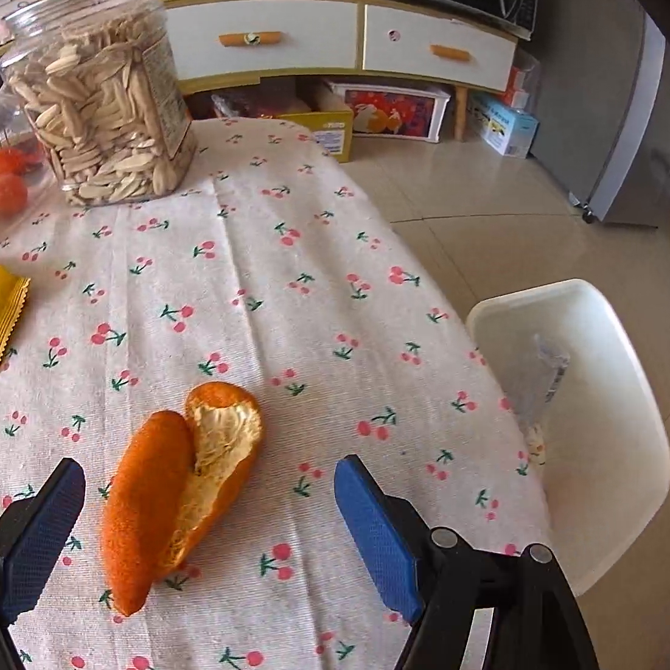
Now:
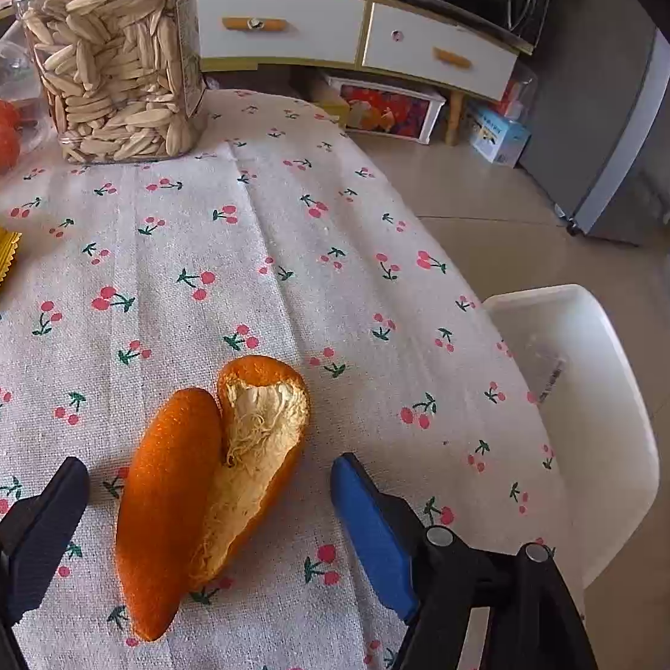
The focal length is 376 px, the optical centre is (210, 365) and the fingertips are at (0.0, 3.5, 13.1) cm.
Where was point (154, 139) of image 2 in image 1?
[142, 181]
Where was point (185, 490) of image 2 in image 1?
[156, 494]
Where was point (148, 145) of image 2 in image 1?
[137, 187]
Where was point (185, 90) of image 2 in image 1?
[165, 134]
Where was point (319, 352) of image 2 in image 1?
[282, 373]
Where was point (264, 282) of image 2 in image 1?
[235, 313]
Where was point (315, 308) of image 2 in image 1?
[280, 332]
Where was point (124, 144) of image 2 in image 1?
[116, 188]
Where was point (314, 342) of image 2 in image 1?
[277, 364]
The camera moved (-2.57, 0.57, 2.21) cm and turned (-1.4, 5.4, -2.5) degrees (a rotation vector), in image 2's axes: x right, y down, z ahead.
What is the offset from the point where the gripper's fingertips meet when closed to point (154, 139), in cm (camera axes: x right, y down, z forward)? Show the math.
Same point in image 1: (142, 181)
Lens distortion: large, but it mostly cancels out here
Without the rotation = (142, 181) rotated by (1.4, -5.4, 2.5) degrees = (112, 162)
Disparity in x = 112 - 154 = -42 px
Pixels from centre = 112 - 210 = -98 px
Depth = (focal length · move right - pixels from centre · move ahead) / disparity = (376 · (-2.57) - (-98) · 2.21) / (-42) = (-966.32 - (-216.58)) / (-42) = -749.74 / (-42) = 17.9 cm
Right of the camera ≈ -3.1 cm
Down from the camera ≈ -12.6 cm
Offset = (right, down, depth) - fingertips = (-3.1, -12.6, 17.9) - (0.0, 3.5, 13.1) = (-3.1, -16.1, 4.8) cm
Between the fingers? no
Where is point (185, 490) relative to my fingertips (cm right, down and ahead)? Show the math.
Same point in image 1: (156, 494)
Lens distortion: small
Without the rotation = (156, 494) rotated by (1.4, -5.4, 2.5) degrees = (114, 483)
Disparity in x = 114 - 185 = -71 px
Pixels from centre = 114 - 210 = -96 px
Depth = (focal length · move right - pixels from centre · move ahead) / disparity = (376 · (-2.57) - (-96) · 2.21) / (-71) = (-966.32 - (-212.16)) / (-71) = -754.16 / (-71) = 10.6 cm
Right of the camera = (x - centre x) · depth / focal length = (185 - 210) · 10.6 / 376 = -0.7 cm
Down from the camera = (y - centre y) · depth / focal length = (490 - 365) · 10.6 / 376 = 3.5 cm
Offset = (right, down, depth) - fingertips = (-0.7, 3.5, 10.6) - (0.0, 3.5, 13.1) = (-0.7, 0.0, -2.5) cm
Between the fingers? yes
